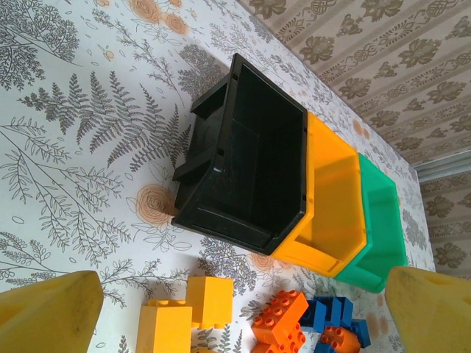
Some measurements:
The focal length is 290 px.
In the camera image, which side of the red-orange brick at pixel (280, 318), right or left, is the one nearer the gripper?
Left.

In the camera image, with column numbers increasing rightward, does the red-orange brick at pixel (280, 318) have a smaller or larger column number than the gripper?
Larger.

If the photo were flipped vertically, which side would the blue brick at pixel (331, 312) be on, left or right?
Right.

